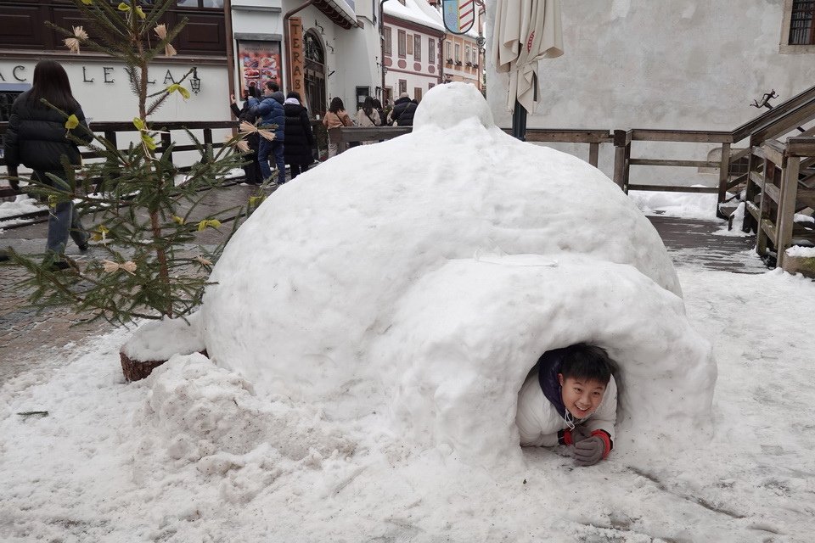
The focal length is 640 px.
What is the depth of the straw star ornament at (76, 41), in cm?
332.2
